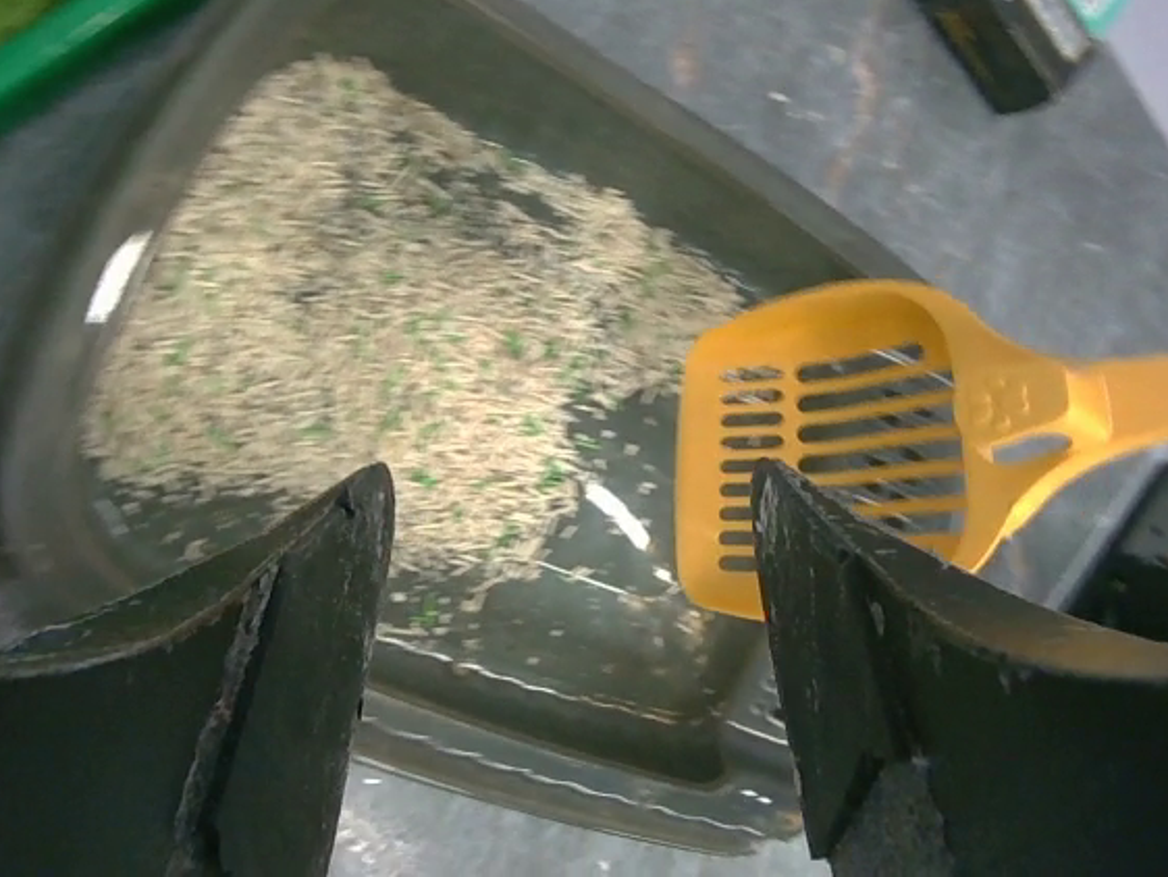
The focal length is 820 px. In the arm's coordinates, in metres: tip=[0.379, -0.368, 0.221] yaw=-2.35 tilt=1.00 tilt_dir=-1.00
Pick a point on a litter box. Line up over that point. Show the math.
Litter box: at (585, 701)
Where the gripper would land: (419, 472)
Offset right in the image ≈ 0.076 m
Offset up in the image ≈ -0.102 m
Image right, in the arm's axes = (cos(yaw), sin(yaw)) = (cos(-2.35), sin(-2.35)) = (-0.703, -0.711)
Image up, in the arm's axes = (-sin(yaw), cos(yaw)) = (0.711, -0.703)
Move = offset right · image right + offset up · image up = 0.076 · (-0.703, -0.711) + (-0.102) · (0.711, -0.703) = (-0.126, 0.018) m
Goal = tip + move = (0.379, -0.368) + (-0.126, 0.018) = (0.253, -0.350) m
Distance to move = √((-0.126)² + 0.018²) = 0.127 m
Lined up before moving (within 0.02 m)? 0.127 ≥ 0.02, so no
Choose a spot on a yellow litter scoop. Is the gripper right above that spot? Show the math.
Yellow litter scoop: at (946, 429)
Where the gripper would land: (419, 472)
Offset right in the image ≈ 0.109 m
Offset up in the image ≈ 0.012 m
Image right, in the arm's axes = (cos(yaw), sin(yaw)) = (cos(-2.35), sin(-2.35)) = (-0.703, -0.711)
Image up, in the arm's axes = (-sin(yaw), cos(yaw)) = (0.711, -0.703)
Move = offset right · image right + offset up · image up = 0.109 · (-0.703, -0.711) + 0.012 · (0.711, -0.703) = (-0.068, -0.086) m
Goal = tip + move = (0.379, -0.368) + (-0.068, -0.086) = (0.311, -0.454) m
Distance to move = √((-0.068)² + (-0.086)²) = 0.110 m
Lined up (within 0.02 m)? 0.110 ≥ 0.02, so no
